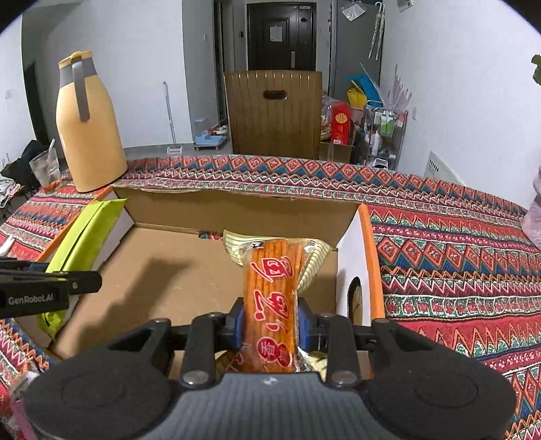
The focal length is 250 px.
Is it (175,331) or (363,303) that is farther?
(363,303)

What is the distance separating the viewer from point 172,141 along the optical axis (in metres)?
2.564

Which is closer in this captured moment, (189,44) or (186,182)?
(186,182)

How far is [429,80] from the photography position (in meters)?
1.021

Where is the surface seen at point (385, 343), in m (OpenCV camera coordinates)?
(0.037, 0.032, 0.072)

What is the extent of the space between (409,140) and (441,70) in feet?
2.082

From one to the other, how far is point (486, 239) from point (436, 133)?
108.8 centimetres

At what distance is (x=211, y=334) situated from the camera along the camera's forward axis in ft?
0.263

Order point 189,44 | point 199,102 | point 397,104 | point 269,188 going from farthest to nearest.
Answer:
point 199,102 > point 189,44 > point 397,104 > point 269,188

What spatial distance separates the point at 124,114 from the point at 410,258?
3.242 metres

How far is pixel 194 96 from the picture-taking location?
234.2 cm

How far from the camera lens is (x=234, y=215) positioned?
0.288 meters

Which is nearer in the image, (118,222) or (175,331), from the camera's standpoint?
(175,331)

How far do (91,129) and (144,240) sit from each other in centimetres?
29.7

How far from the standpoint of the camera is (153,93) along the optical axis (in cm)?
216.8

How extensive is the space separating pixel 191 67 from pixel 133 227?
2.656 m

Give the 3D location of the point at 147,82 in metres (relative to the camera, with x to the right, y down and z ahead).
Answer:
(-1.355, -1.767, 2.076)

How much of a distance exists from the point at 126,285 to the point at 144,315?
0.053 m

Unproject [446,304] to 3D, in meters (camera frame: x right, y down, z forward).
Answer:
(0.197, 0.067, 0.228)

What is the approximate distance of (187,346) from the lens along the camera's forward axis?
7.1cm

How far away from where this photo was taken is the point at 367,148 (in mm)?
1689

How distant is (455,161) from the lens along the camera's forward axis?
87.8 cm

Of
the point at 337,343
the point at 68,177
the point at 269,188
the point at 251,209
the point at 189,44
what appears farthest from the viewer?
the point at 189,44
